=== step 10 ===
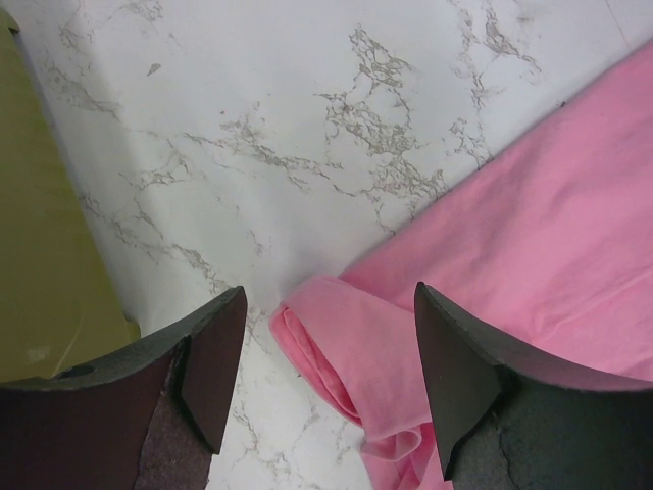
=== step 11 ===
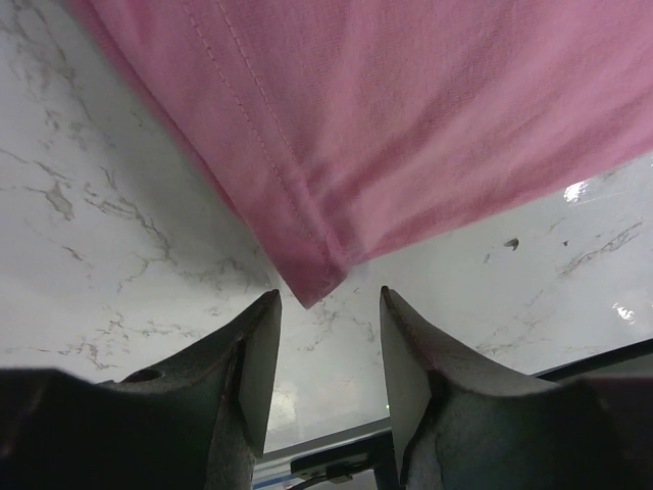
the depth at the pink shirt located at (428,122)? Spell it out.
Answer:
eleven centimetres
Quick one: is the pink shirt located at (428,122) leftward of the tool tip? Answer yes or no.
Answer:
no
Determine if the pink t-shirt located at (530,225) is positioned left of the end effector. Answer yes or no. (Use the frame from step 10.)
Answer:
no
